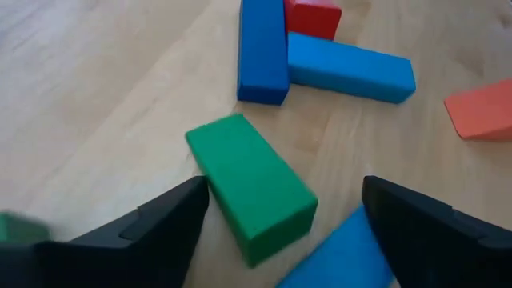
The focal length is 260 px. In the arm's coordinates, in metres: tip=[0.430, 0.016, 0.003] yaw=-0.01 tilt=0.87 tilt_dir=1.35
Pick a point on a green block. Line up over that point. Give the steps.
Green block: pixel (250, 186)
Where the gripper would land: (281, 191)
Gap right in the image ≈ -0.016 m
Gap up in the image ≈ -0.002 m
Image right, in the arm's axes = (cos(yaw), sin(yaw)) = (cos(-0.01), sin(-0.01)) = (1.000, -0.010)
Image up, in the arm's axes = (-sin(yaw), cos(yaw)) = (0.010, 1.000)
Move = gap right · image right + gap up · image up = -0.016 · (1.000, -0.010) + (-0.002) · (0.010, 1.000) = (-0.016, -0.002) m
Target = tip + move = (0.430, 0.016) + (-0.016, -0.002) = (0.414, 0.014) m
Length of the move = √((-0.016)² + (-0.002)²) = 0.016 m
Already lined up (within 0.02 m)? 0.016 < 0.02, so yes
